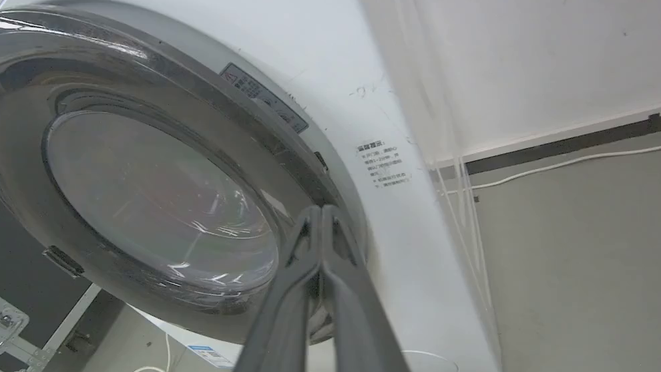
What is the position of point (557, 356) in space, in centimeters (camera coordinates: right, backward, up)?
(36.2, -51.9, -27.2)

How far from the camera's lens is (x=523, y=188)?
812mm

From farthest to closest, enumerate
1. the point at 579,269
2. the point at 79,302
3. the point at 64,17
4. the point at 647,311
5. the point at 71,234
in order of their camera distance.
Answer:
the point at 79,302
the point at 579,269
the point at 647,311
the point at 71,234
the point at 64,17

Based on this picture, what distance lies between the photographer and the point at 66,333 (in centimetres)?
94.6

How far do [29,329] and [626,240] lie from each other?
1.475 m

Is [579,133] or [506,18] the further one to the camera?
[579,133]

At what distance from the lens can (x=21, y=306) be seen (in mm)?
859

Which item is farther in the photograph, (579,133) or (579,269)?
(579,133)

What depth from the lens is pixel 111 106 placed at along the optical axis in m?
0.245

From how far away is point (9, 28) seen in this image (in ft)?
0.662

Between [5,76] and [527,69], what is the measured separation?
32.01 inches

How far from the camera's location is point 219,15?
0.718 ft

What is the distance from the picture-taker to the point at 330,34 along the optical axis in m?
0.211

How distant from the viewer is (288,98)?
0.242 m

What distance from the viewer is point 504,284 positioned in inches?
25.51

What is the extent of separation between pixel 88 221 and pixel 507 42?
2.613ft

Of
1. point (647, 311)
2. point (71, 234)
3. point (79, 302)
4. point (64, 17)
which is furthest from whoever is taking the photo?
point (79, 302)

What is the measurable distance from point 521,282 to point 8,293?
51.08 inches

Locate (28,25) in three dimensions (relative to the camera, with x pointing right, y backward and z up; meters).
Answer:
(-0.198, -0.200, 0.106)

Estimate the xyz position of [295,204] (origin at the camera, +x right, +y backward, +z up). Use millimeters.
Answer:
(-26, -240, -13)

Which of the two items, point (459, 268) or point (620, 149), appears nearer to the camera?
point (459, 268)

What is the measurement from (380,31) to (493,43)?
0.582 metres

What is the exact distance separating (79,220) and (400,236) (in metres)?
0.416
